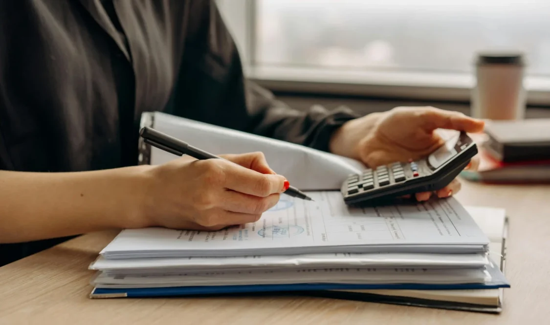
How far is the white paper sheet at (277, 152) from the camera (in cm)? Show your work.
Endpoints: (140, 126), (359, 162)
Physical size ≈ 28.9 cm
Size in pixels = √((359 − 140)² + (162 − 126)²) = 222 px
Focal length ≈ 560 px
Depth = focal length × physical size ÷ size in pixels = 560 × 28.9 ÷ 222 = 72.9 cm
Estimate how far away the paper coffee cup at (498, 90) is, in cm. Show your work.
Endpoints: (498, 53), (498, 120)
Physical size ≈ 13.5 cm
Size in pixels = 120 − 53 = 67 px
Depth = focal length × physical size ÷ size in pixels = 560 × 13.5 ÷ 67 = 112.8 cm
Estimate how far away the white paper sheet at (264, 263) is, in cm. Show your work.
Endpoints: (91, 263), (487, 261)
Physical size ≈ 35.0 cm
Size in pixels = √((487 − 91)² + (263 − 261)²) = 396 px
Depth = focal length × physical size ÷ size in pixels = 560 × 35.0 ÷ 396 = 49.5 cm
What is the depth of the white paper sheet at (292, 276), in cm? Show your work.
Endpoints: (93, 279), (490, 276)
Physical size ≈ 35.2 cm
Size in pixels = √((490 − 93)² + (279 − 276)²) = 397 px
Depth = focal length × physical size ÷ size in pixels = 560 × 35.2 ÷ 397 = 49.7 cm
